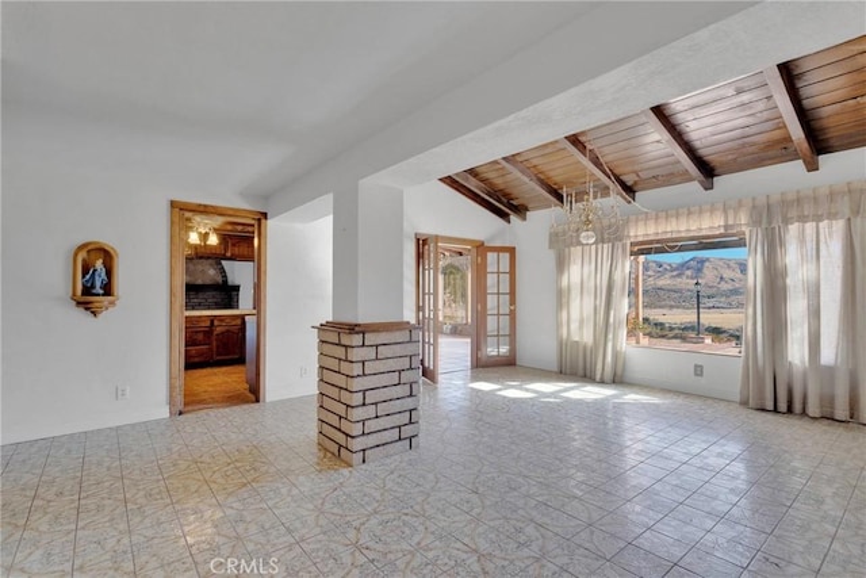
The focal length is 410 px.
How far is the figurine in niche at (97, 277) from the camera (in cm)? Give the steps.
Endpoints: (99, 258), (99, 295)
Actual span: about 32.3 cm
Span in the image = 295 - 258 = 37 px
Depth = focal length * actual span / span in the image = 410 * 32.3 / 37 = 357.9 cm
